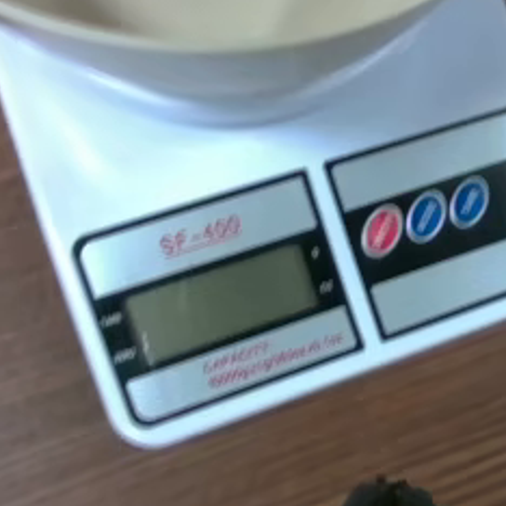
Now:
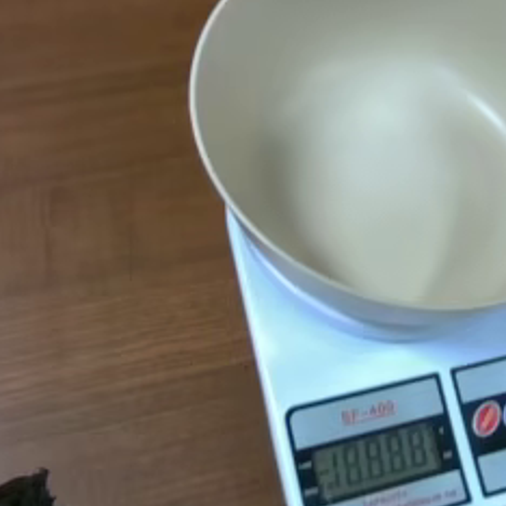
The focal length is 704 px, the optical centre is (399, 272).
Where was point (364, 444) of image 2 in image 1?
[199, 282]
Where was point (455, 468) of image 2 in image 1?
[338, 304]
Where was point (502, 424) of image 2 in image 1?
[406, 238]
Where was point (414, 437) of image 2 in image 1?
[274, 267]
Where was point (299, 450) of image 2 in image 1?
[100, 299]
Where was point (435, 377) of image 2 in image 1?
[302, 176]
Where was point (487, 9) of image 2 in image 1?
out of view
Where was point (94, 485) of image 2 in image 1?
out of view
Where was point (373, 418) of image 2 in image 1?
[209, 243]
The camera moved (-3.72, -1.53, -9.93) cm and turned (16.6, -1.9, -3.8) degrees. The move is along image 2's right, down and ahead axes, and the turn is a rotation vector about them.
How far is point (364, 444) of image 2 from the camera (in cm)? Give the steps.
In image 1: (199, 282)
Lens distortion: small
With the camera's turn undone = (199, 282) rotated by (-16.6, 1.9, 3.8) degrees = (209, 478)
Parallax in x = 209 − 364 = -155 px
Pixels from centre = 209 − 399 = -190 px
Depth = (focal length × move right − pixels from centre × move ahead) / parallax = (704 × (-3.72) − (-190) × (-9.93)) / (-155) = (-2618.88 − 1886.7) / (-155) = -4505.58 / (-155) = 29.1 cm
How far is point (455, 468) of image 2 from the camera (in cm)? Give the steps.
In image 1: (338, 304)
Lens distortion: small
With the camera's turn undone = (338, 304) rotated by (-16.6, 1.9, 3.8) degrees = (350, 513)
Parallax in x = 350 − 455 = -105 px
Pixels from centre = 350 − 399 = -49 px
Depth = (focal length × move right − pixels from centre × move ahead) / parallax = (704 × (-3.72) − (-49) × (-9.93)) / (-105) = (-2618.88 − 486.57) / (-105) = -3105.45 / (-105) = 29.6 cm
